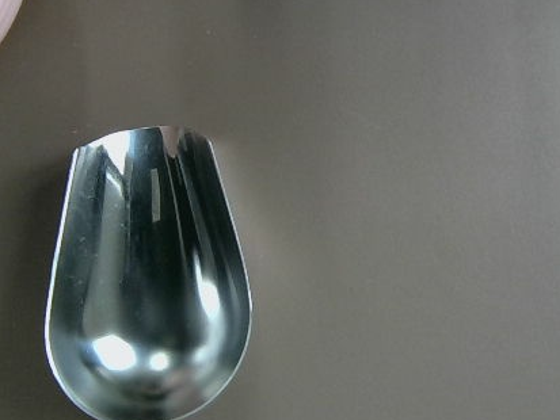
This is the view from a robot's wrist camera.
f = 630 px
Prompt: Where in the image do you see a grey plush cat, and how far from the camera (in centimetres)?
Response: There isn't a grey plush cat in this view.

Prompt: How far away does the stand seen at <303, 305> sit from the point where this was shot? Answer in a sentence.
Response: I'd need a view that shows the stand, and this one doesn't.

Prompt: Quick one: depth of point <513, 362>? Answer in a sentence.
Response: The camera is 32.9 cm from point <513, 362>.

